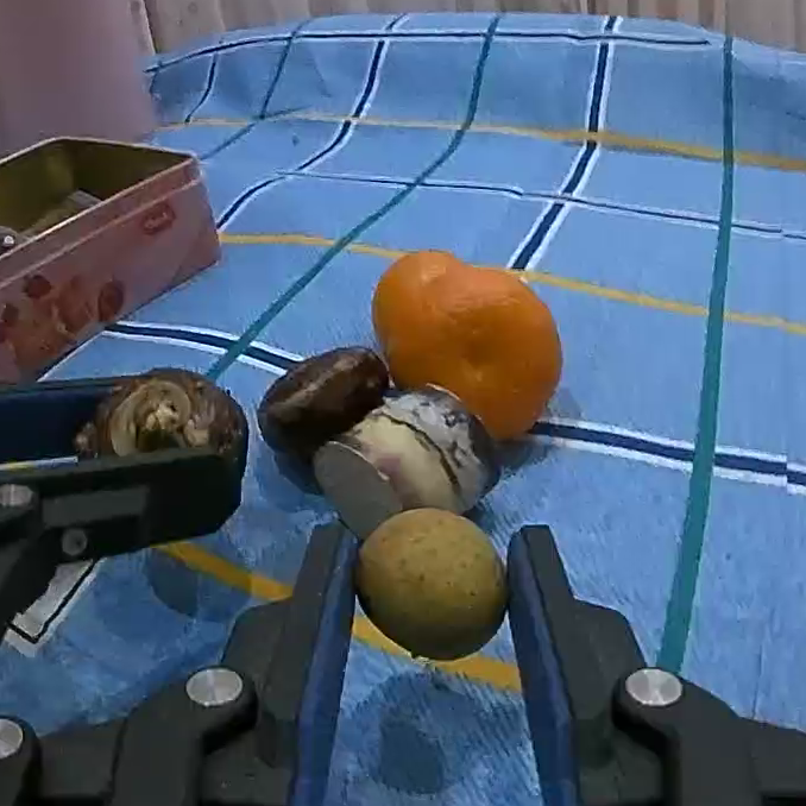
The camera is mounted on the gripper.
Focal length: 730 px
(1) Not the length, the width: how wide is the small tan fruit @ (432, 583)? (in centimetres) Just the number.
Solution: 2.6
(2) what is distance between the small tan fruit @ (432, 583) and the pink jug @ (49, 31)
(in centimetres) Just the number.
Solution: 48.8
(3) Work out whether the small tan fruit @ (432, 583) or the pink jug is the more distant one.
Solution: pink jug
